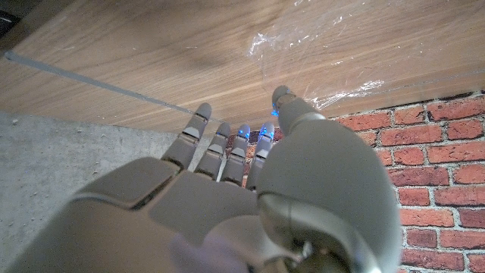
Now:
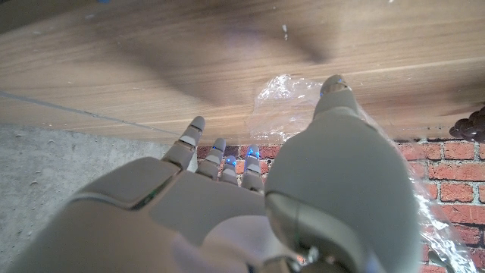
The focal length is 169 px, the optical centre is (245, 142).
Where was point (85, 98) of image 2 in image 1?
[140, 72]
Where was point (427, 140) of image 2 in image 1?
[483, 92]
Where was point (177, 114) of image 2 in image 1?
[217, 85]
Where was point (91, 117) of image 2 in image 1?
[139, 102]
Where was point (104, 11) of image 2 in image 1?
out of view
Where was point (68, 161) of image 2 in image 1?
[118, 154]
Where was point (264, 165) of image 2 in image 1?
hidden
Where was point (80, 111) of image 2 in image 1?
[132, 93]
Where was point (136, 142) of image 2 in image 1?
[170, 134]
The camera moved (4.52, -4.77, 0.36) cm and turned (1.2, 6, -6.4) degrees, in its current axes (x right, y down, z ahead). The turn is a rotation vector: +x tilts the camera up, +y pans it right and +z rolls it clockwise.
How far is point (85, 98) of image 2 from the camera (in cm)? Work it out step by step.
In image 1: (140, 72)
Lens distortion: small, but non-square pixels can throw off triangulation
Depth by eye ≈ 20.8 cm
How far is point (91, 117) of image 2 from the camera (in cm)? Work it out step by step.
In image 1: (139, 102)
Lens distortion: small
Corrected for the turn = (139, 102) rotated by (-1.2, -6, 6.4) degrees = (119, 90)
Parallax in x = 119 - 91 = 28 px
Pixels from centre = 119 - 245 = -126 px
Depth = (focal length · move right - pixels from centre · move ahead) / parallax = (169 · 4.52 - (-126) · 0.36) / 28 = (763.88 - (-45.36)) / 28 = 809.24 / 28 = 28.9 cm
